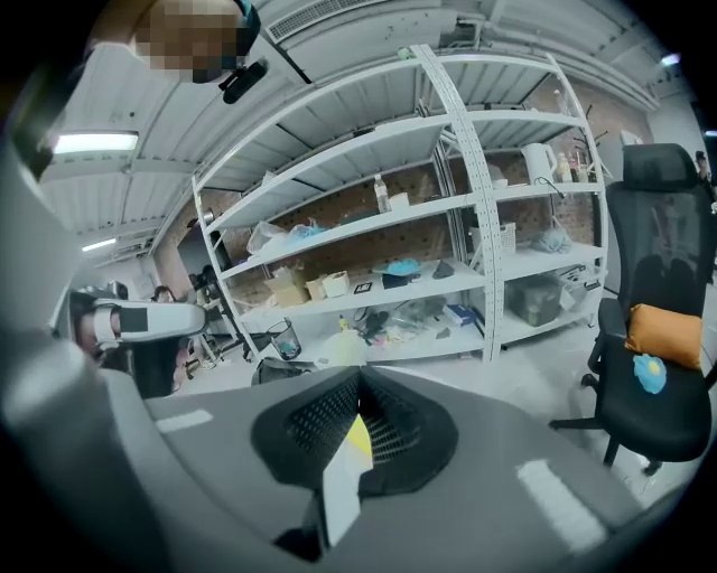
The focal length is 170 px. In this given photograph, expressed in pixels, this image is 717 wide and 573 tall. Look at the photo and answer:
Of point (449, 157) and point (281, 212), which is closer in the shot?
point (449, 157)

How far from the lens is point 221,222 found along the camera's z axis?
102.7 cm

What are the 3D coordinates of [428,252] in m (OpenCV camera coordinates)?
(0.571, -0.257, 1.348)

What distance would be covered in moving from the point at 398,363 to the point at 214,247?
178.7 cm

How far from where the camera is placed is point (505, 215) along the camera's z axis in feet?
3.538

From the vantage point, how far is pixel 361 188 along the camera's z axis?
131.8cm

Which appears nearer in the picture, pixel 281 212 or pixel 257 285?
pixel 281 212

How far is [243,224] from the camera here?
1.376m

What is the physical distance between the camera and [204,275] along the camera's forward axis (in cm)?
160.5

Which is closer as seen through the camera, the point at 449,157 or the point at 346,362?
the point at 346,362

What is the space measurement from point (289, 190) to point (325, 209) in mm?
448

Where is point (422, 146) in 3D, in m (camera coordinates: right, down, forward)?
(0.380, -0.835, 0.827)

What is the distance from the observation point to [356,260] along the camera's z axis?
153.6 centimetres

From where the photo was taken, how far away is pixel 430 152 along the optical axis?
94.1 centimetres

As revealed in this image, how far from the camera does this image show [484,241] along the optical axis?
0.688 meters

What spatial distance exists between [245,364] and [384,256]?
74.89 inches

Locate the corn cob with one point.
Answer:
(356, 439)

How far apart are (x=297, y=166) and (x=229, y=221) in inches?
30.32
